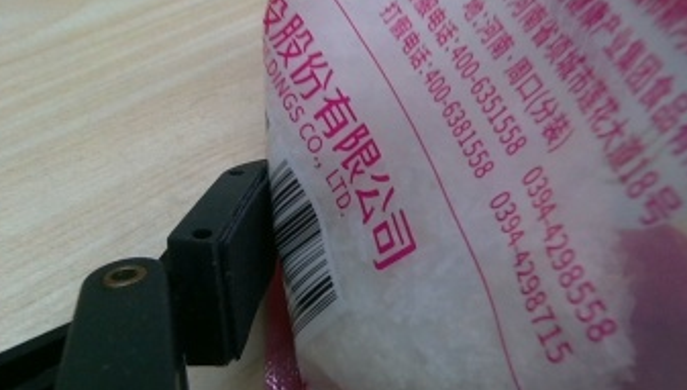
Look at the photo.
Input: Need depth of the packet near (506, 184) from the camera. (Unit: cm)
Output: 5.6 cm
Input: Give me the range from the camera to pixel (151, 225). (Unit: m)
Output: 0.116 m
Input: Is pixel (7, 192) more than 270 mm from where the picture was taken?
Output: no
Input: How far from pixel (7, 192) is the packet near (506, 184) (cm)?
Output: 12.0 cm
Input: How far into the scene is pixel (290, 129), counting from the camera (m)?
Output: 0.082 m
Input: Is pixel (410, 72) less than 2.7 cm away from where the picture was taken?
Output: no
